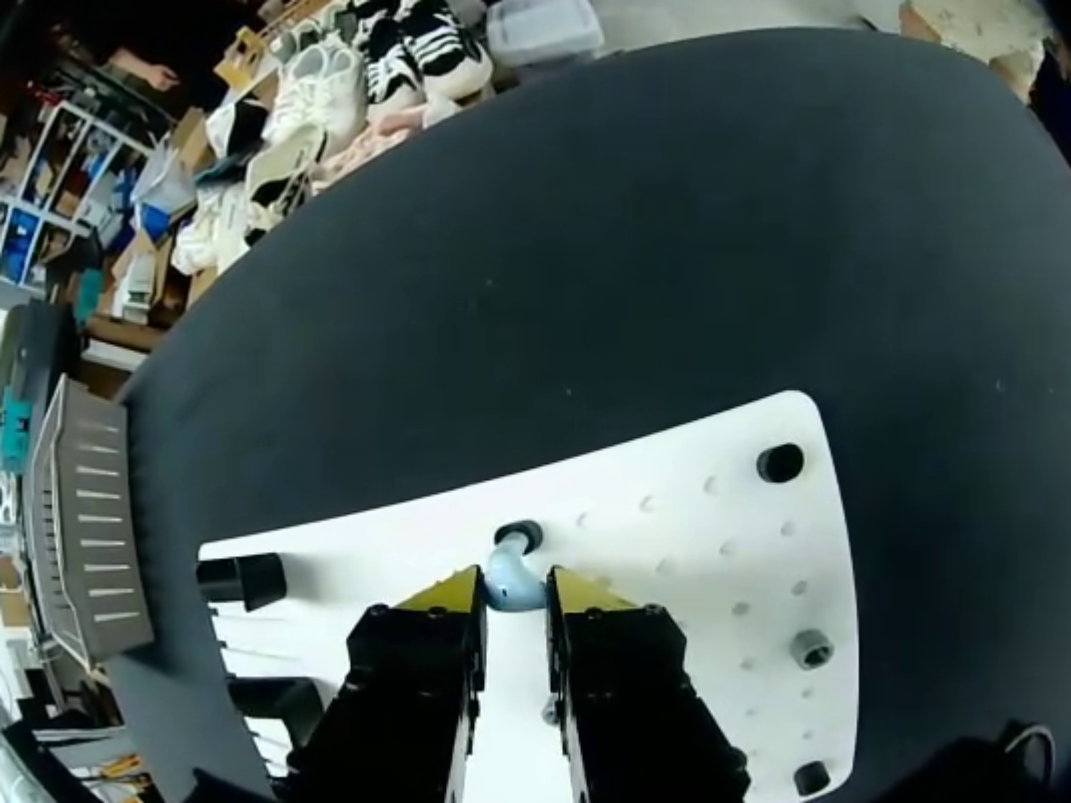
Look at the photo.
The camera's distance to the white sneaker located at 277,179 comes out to 449 millimeters.
